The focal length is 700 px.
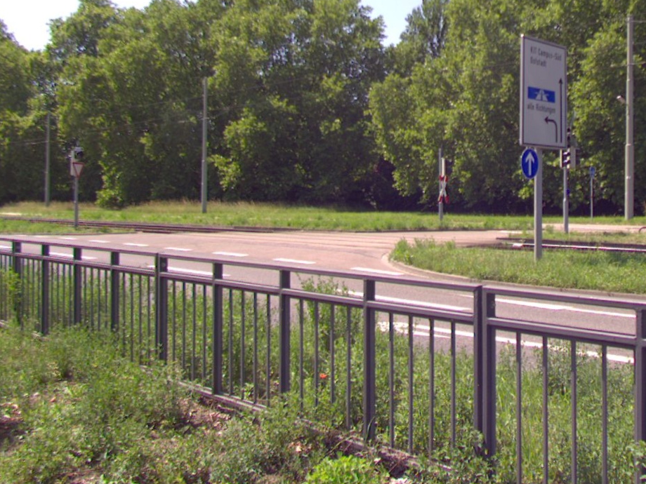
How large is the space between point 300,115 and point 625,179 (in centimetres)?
3692

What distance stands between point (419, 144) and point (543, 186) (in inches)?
458

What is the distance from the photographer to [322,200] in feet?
217

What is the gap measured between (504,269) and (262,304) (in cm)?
501

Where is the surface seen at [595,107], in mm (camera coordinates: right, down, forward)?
(16354, -7784, 39819)

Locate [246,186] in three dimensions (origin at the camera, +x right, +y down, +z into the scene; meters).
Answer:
(-6.77, -4.92, 65.24)

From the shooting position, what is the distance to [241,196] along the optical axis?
65263mm

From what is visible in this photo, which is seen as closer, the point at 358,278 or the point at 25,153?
the point at 358,278

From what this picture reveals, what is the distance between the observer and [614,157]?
40.8 meters

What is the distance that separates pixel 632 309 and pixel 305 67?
2762 inches

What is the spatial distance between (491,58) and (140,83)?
36.1 metres

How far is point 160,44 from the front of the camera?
71.6 metres

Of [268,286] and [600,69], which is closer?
[268,286]

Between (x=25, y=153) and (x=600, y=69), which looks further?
(x=25, y=153)

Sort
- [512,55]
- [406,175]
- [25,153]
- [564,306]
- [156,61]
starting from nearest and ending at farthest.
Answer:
[564,306] → [512,55] → [406,175] → [156,61] → [25,153]

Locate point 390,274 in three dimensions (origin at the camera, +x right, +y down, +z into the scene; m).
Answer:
(1.45, 0.68, 15.04)

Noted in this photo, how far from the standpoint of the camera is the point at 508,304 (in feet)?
34.6

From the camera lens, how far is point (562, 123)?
1347cm

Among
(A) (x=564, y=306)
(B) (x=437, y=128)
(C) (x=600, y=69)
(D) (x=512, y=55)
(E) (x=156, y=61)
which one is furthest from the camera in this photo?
(E) (x=156, y=61)

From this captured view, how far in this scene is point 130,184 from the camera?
230ft

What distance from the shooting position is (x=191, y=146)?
7711 centimetres

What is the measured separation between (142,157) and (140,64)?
8.54m

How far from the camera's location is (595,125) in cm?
3976
